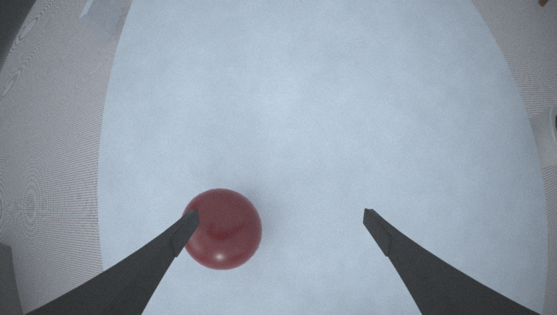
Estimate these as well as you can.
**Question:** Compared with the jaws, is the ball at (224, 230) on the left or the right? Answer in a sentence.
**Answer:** The ball at (224, 230) lies to the gripper's left.

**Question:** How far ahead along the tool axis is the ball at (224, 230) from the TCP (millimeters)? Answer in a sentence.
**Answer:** Only counting the approach direction, the ball at (224, 230) is forward of the fingertip plane by 17 mm.

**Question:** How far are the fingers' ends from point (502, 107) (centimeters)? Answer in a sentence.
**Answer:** Point (502, 107) is located 32 cm from the end effector's fingertips.

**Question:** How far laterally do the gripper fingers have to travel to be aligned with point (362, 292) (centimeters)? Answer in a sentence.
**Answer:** The horizontal offset in the image from the tool tip to point (362, 292) is 8 cm to the right.

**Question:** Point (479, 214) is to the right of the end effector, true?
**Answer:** yes

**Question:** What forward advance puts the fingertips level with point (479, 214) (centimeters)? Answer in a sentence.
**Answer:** The approach depth from the fingertips to point (479, 214) is about 5 cm.

